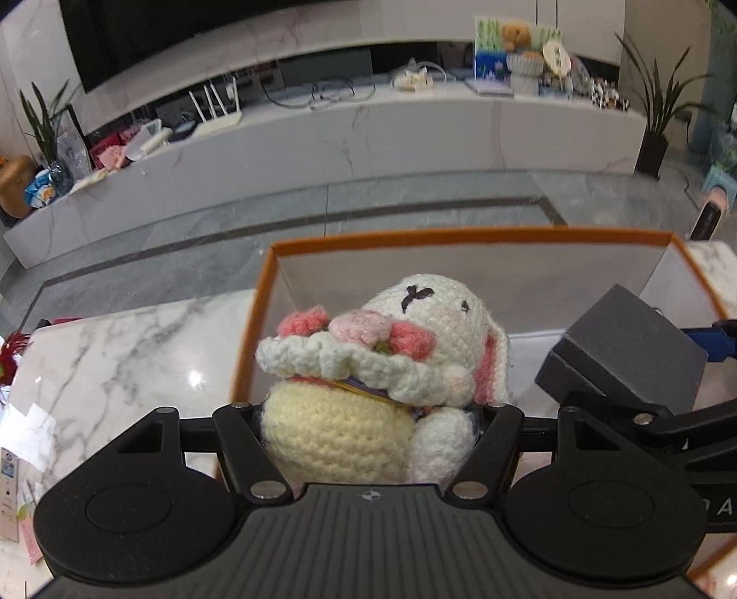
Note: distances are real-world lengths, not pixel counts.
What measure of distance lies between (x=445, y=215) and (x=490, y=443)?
1.057 metres

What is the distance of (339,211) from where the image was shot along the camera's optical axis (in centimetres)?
112.3

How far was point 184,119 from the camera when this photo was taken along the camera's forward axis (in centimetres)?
113.0

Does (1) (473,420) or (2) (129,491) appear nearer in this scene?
(2) (129,491)

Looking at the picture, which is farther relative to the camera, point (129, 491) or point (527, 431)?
point (527, 431)

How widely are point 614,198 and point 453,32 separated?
0.922 m

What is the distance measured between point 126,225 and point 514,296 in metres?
1.619

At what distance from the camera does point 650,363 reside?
3.88 inches

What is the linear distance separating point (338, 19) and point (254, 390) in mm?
1360

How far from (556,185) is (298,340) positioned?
1378 millimetres

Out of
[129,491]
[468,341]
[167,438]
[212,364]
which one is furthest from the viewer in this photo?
[212,364]

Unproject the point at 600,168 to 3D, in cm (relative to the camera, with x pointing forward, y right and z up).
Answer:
(117.8, 102.3, 61.8)

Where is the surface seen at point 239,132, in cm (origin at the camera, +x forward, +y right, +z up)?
(103.7, -46.0, 61.7)

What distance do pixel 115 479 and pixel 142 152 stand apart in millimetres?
1474

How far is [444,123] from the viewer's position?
107.0cm

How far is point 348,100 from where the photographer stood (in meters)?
1.052

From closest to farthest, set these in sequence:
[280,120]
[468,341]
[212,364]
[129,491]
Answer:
[129,491] → [468,341] → [212,364] → [280,120]

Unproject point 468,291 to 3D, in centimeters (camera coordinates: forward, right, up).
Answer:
(13.7, 4.0, 0.7)

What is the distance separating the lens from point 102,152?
1100mm

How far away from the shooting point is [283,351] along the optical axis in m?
0.091

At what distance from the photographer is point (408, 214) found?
1.078 metres

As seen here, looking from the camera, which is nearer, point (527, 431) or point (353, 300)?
point (527, 431)

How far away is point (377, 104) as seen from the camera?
1.013 meters
